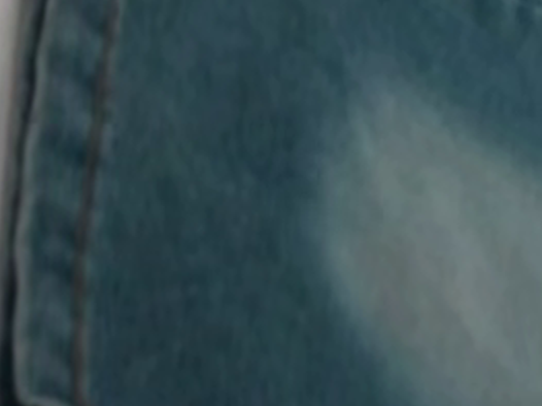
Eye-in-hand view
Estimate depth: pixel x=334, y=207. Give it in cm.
approximately 30.3 cm
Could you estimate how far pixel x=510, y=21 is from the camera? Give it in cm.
approximately 39.4 cm
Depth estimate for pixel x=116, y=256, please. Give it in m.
approximately 0.249 m
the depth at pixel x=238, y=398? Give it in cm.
approximately 25.9 cm
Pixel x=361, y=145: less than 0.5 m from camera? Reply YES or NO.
YES
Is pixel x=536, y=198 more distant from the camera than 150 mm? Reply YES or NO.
YES
